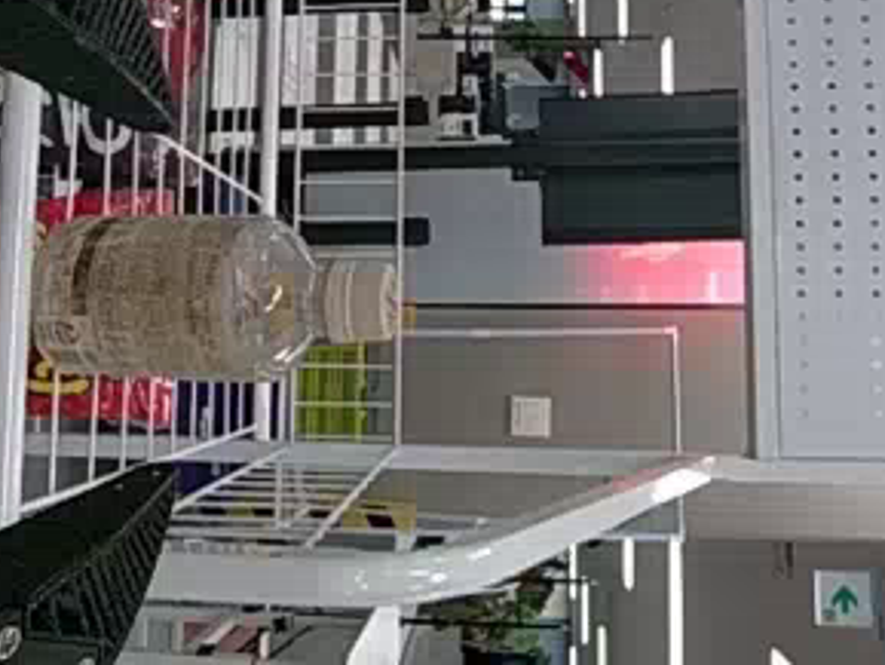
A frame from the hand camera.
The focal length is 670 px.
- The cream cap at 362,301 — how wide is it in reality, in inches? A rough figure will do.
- 1 inch.
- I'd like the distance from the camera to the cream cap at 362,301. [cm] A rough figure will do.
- 24 centimeters.
